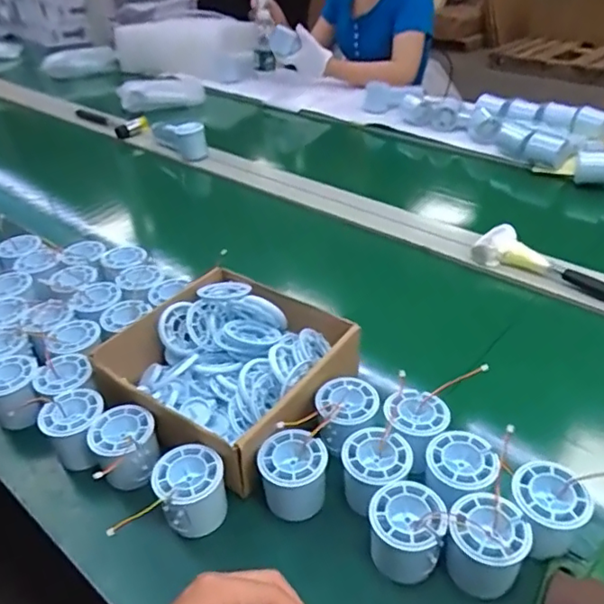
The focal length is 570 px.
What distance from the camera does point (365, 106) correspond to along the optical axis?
1.33 meters

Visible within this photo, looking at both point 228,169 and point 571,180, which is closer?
point 571,180

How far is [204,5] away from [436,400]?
1.95 metres

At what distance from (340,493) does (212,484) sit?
4.27 inches

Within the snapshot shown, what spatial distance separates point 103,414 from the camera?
506 millimetres

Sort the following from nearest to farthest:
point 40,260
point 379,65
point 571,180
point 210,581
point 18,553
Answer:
point 210,581
point 40,260
point 571,180
point 18,553
point 379,65

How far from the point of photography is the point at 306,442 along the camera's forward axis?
0.47 metres

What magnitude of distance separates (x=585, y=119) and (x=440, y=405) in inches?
34.76

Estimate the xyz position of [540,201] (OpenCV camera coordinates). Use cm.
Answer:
(45.1, -19.0, 107.0)

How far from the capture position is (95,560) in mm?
444

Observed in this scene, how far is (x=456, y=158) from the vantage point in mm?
1227

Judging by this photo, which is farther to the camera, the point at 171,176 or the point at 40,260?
the point at 171,176

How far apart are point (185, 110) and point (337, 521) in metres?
1.22

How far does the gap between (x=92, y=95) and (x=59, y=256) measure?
48.74 inches

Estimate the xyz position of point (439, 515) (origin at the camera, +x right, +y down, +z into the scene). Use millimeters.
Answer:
(100, 154, 410)

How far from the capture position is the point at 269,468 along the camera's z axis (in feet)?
1.48

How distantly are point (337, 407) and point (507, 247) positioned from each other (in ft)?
1.29

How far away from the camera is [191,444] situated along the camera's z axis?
46.9 centimetres

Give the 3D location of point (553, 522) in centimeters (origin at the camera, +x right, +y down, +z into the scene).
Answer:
(17.9, 15.7, 40.2)

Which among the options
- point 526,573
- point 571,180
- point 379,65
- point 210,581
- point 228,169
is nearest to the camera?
point 210,581

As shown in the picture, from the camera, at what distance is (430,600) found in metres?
0.42

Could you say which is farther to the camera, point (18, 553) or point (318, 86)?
point (318, 86)

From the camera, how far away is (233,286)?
0.62 metres
